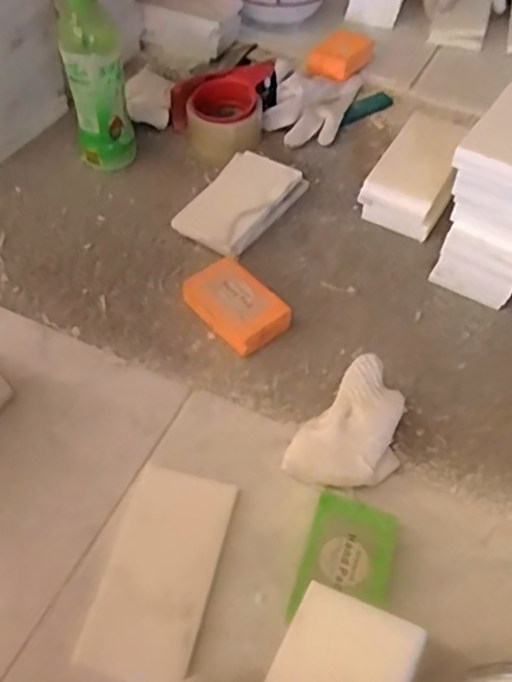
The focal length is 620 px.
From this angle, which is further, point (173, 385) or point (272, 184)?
point (272, 184)

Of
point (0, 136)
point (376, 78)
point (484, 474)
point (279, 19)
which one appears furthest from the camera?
point (279, 19)

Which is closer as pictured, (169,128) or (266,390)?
(266,390)

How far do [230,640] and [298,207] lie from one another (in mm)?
478

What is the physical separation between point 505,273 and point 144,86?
52.9cm

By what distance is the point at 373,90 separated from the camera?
882 mm

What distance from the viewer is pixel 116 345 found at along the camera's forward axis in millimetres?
585

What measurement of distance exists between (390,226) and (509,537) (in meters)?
0.359

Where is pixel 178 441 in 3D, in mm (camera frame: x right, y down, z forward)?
(-64, 84, 510)

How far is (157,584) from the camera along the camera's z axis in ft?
1.411

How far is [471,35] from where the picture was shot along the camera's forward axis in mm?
969

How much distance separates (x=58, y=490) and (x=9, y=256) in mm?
297

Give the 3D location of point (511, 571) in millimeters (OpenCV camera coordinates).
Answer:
(184, 167, 455)

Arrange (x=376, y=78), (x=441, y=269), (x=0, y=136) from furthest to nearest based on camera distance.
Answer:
(x=376, y=78) → (x=0, y=136) → (x=441, y=269)

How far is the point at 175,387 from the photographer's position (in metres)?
0.553

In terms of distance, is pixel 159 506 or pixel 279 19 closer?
pixel 159 506

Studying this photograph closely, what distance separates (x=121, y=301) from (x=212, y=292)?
95 mm

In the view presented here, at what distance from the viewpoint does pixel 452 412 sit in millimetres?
557

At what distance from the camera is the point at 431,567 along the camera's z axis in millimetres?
452

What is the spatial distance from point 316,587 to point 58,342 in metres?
0.335

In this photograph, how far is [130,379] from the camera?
558 millimetres

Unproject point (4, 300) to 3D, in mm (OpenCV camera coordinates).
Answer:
(-251, -40, 610)

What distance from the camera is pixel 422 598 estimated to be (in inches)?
17.15
